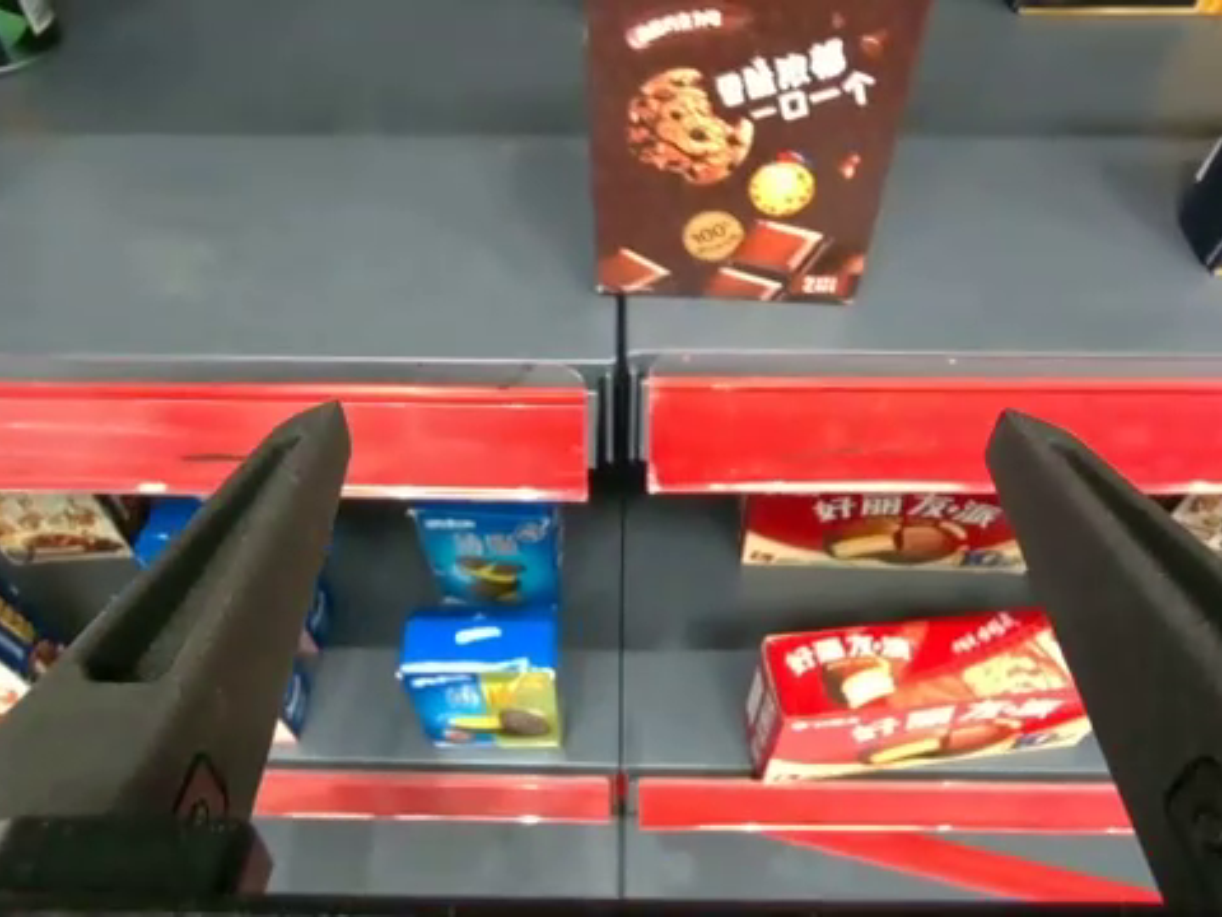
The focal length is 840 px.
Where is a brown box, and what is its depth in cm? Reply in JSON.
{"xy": [752, 87], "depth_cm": 24.7}
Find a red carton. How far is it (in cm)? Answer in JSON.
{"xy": [920, 691], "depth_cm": 50.3}
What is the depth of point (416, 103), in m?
0.39
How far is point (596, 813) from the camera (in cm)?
58.6
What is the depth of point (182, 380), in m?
0.29
